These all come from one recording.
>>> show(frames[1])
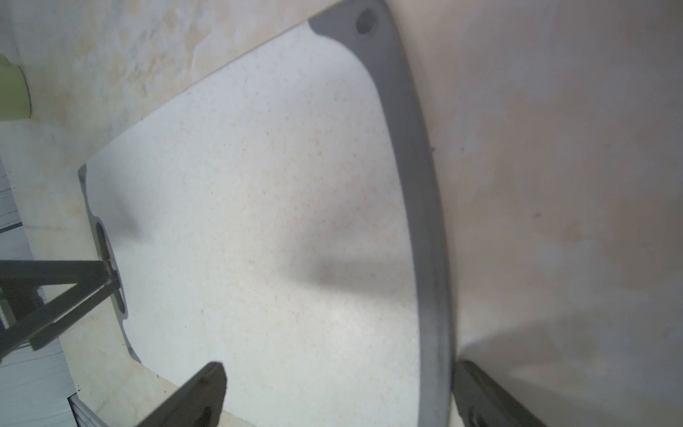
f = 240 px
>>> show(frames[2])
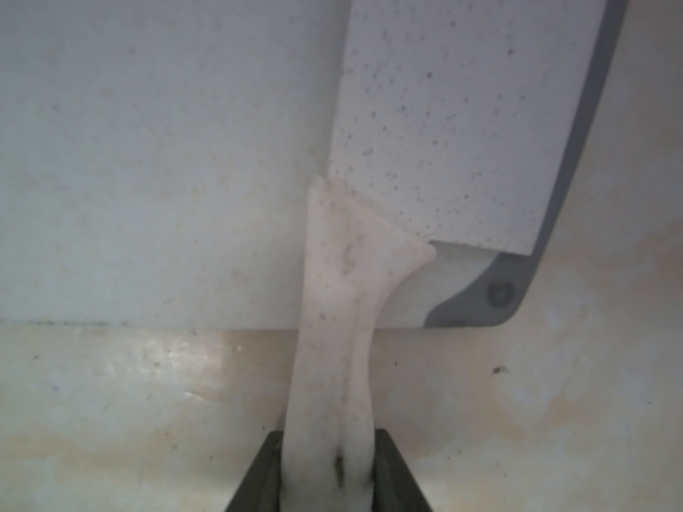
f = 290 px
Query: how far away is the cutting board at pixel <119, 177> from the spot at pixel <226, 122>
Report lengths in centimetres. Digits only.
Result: 2.8
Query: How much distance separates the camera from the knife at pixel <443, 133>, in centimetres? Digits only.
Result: 7.1
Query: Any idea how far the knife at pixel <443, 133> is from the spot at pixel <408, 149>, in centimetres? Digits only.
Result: 0.9
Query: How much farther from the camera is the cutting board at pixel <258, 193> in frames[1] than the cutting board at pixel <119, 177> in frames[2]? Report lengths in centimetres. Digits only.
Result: 6.0
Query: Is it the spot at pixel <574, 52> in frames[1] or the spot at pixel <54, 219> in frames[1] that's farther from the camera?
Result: spot at pixel <54, 219> in frames[1]
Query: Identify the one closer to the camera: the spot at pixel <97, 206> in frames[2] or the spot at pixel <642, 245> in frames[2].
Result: spot at pixel <97, 206> in frames[2]
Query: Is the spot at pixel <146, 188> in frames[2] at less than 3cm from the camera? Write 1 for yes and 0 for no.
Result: 0
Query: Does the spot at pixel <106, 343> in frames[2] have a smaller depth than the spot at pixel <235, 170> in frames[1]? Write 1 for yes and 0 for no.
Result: 1
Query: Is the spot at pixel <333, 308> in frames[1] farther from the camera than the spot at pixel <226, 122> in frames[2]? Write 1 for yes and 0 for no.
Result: 1
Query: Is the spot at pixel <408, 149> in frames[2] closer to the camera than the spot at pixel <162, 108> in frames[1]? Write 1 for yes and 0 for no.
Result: 1
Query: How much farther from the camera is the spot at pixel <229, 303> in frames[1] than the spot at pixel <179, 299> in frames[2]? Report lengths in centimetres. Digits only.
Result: 8.1
